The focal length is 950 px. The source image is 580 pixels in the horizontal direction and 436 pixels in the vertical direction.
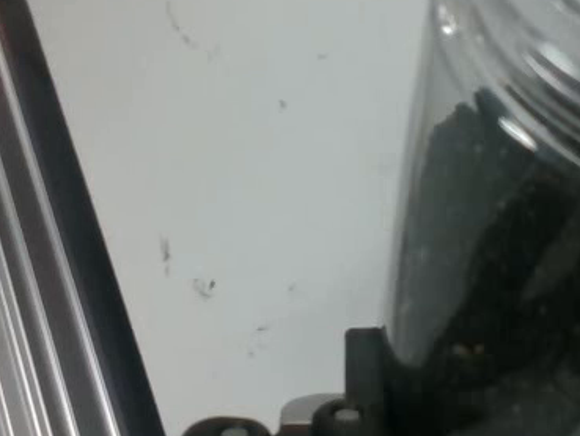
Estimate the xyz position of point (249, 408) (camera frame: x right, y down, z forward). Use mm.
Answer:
(-18, 86, 432)

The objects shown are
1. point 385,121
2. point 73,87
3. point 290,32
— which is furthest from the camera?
point 73,87

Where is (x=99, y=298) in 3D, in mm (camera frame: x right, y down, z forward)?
(-133, 56, 682)

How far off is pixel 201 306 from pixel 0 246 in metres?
0.244

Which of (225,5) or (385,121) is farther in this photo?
(225,5)

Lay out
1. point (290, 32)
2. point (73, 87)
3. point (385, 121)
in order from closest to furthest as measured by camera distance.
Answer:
point (385, 121), point (290, 32), point (73, 87)

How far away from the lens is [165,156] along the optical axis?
493 millimetres

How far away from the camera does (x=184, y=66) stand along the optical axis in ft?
1.613

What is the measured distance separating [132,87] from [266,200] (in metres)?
0.124

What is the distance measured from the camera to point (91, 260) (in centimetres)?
70.3

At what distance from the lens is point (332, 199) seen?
413mm

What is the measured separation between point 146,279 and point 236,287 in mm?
66

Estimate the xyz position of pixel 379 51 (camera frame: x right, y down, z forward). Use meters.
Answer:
(0.038, -0.072, 0.404)

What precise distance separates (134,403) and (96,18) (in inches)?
9.94

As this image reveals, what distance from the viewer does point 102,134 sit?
0.532 m

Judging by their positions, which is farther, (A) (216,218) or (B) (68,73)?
(B) (68,73)

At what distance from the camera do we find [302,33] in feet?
1.433

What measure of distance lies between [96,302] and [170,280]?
214mm

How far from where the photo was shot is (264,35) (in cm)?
45.4

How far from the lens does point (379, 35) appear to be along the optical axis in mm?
405

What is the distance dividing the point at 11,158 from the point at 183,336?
0.986ft

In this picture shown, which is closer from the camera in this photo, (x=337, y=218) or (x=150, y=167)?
(x=337, y=218)

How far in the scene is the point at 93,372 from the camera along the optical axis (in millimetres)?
631
